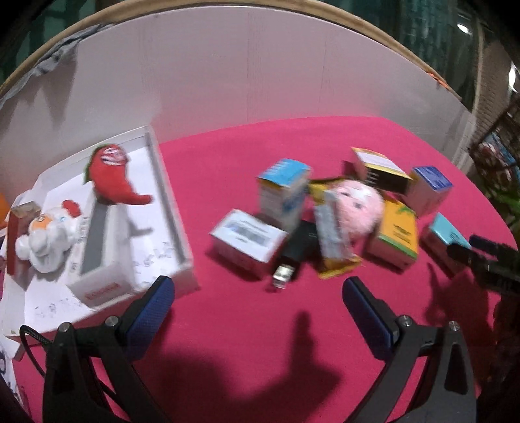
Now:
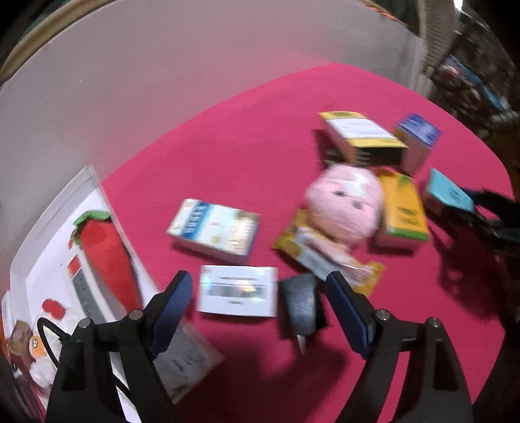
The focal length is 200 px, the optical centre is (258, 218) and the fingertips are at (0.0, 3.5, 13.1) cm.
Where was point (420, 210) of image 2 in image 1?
[414, 234]
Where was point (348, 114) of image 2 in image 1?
[374, 153]
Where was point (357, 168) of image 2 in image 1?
[367, 186]
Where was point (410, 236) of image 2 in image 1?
[400, 248]
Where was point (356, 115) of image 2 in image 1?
[381, 155]
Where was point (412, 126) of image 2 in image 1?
[425, 173]
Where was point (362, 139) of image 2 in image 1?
[375, 165]
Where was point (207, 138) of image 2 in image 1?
[256, 141]
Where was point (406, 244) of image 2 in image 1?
[395, 258]
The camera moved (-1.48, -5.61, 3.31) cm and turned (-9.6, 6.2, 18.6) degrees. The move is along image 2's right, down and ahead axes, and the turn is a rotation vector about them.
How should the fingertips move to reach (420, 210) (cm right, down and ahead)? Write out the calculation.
Match in image 1: (414, 234)
Lens distortion: too large to triangulate
Depth by eye ~ 14.9 cm
Right of the camera ~ 15.9 cm
Down from the camera ~ -0.8 cm
Offset = (right, down, depth) - fingertips = (15.9, -0.8, 14.9) - (0.0, 3.5, 13.1) = (15.9, -4.3, 1.8) cm
Between the fingers? no
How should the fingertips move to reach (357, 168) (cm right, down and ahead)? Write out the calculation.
Match in image 1: (367, 186)
Lens distortion: too large to triangulate
Depth by eye ~ 16.1 cm
Right of the camera ~ 9.0 cm
Down from the camera ~ -4.5 cm
Offset = (right, down, depth) - fingertips = (9.0, -4.5, 16.1) - (0.0, 3.5, 13.1) = (9.0, -8.0, 3.0) cm
Between the fingers? no
